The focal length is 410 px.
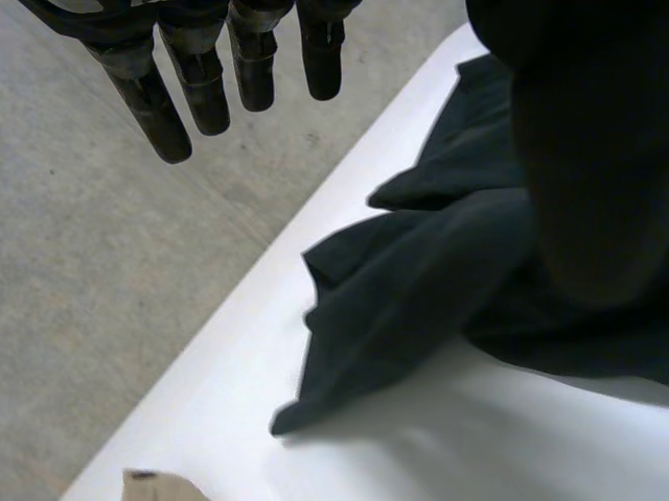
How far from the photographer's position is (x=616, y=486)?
165 mm

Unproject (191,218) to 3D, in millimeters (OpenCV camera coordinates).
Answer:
(-227, -56, 648)

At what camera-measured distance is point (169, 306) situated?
63.1cm

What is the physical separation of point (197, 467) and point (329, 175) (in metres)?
0.539

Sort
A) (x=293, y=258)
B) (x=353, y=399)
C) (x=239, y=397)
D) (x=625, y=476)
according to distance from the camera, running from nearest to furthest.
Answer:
(x=625, y=476)
(x=353, y=399)
(x=239, y=397)
(x=293, y=258)

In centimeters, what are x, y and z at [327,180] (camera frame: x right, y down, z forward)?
(-1.5, -13.9, 77.2)

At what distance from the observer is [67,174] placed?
1.847ft

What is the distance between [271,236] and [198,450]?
385 mm

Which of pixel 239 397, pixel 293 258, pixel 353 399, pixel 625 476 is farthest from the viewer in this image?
pixel 293 258

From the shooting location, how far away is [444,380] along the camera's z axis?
0.855 feet

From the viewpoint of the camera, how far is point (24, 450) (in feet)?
1.807

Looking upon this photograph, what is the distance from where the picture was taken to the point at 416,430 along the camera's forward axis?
0.249 m

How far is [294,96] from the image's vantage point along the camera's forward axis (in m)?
0.746

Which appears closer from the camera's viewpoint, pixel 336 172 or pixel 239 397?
pixel 239 397

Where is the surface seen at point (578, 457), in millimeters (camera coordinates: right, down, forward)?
(108, 91, 180)

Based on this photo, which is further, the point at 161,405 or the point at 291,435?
the point at 161,405

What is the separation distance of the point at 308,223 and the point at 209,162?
191 mm

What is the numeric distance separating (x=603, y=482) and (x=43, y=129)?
0.683m

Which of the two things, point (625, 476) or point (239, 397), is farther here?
point (239, 397)

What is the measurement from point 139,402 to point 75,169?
351 millimetres

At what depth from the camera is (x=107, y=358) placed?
591 mm

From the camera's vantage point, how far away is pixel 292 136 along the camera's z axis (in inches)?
29.37
